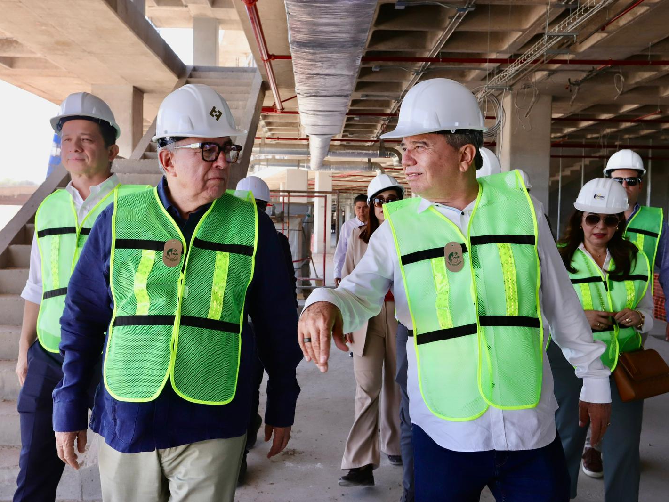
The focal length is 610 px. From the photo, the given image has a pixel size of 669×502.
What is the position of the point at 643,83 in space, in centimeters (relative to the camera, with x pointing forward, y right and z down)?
(1123, 559, -303)

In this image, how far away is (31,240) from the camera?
6740mm

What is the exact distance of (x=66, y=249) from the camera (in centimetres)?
290

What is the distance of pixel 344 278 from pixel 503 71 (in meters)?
9.01

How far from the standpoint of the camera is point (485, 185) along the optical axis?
6.89 feet

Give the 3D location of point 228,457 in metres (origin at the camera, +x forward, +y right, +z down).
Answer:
(2.00, -0.35, 0.67)

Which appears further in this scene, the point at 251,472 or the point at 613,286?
the point at 251,472

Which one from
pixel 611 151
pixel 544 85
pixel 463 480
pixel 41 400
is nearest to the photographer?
pixel 463 480

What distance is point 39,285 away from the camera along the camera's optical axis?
10.1 feet

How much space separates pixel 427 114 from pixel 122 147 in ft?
35.7

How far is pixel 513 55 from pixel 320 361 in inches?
366

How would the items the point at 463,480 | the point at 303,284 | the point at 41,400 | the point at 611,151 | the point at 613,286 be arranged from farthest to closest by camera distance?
the point at 611,151 → the point at 303,284 → the point at 613,286 → the point at 41,400 → the point at 463,480

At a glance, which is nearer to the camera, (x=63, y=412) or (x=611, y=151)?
(x=63, y=412)

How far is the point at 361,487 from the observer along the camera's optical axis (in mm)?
4106

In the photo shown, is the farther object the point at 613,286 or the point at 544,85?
the point at 544,85

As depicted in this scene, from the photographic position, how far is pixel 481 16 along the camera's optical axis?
26.5 ft

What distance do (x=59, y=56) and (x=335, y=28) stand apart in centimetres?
625

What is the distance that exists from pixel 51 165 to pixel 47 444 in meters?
14.1

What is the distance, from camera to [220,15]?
56.5ft

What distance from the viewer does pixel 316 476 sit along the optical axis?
433 centimetres

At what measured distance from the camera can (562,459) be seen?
1995 millimetres

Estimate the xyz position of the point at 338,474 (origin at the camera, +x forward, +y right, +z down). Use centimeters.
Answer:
(436, 3, 159)

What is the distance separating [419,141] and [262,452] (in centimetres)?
343
